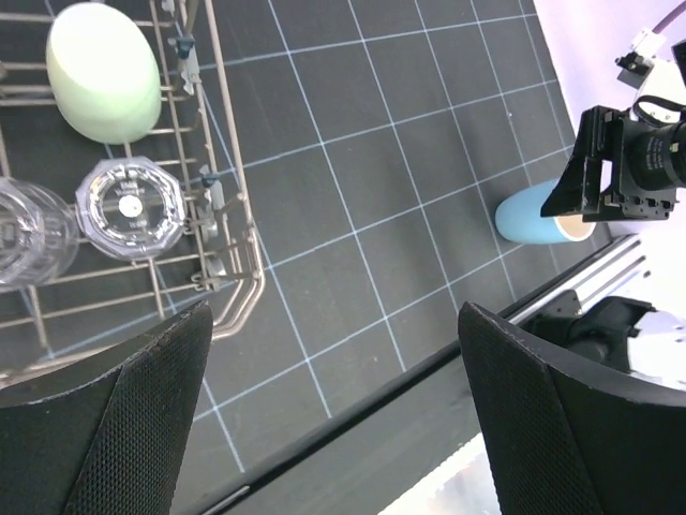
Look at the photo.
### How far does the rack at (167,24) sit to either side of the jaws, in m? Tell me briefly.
Laterally, the rack at (167,24) lies away from the gripper tips by 0.162 metres left.

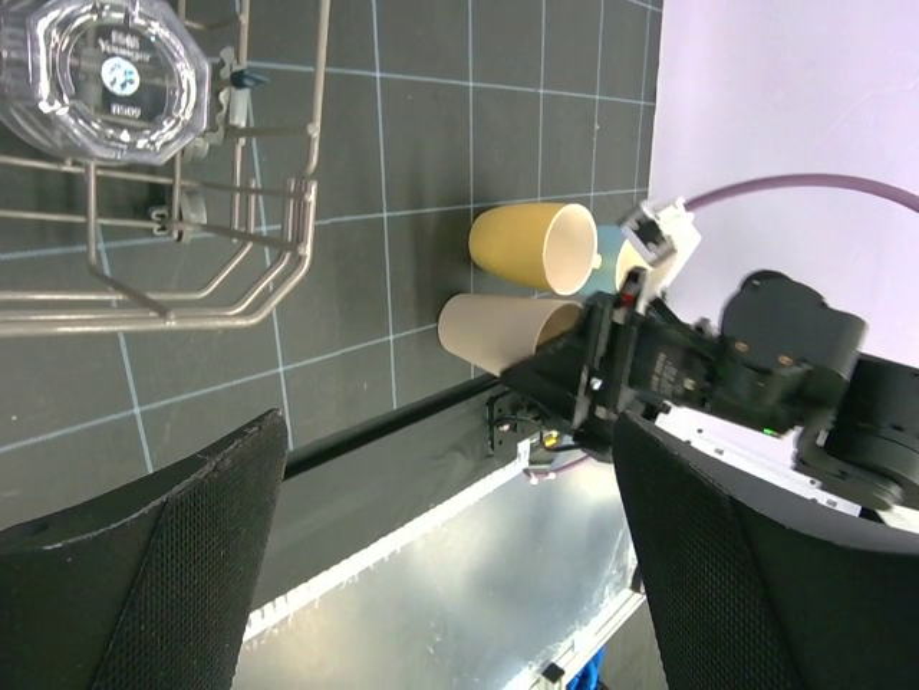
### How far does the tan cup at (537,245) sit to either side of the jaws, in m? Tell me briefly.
Laterally, the tan cup at (537,245) lies away from the gripper tips by 0.071 metres right.

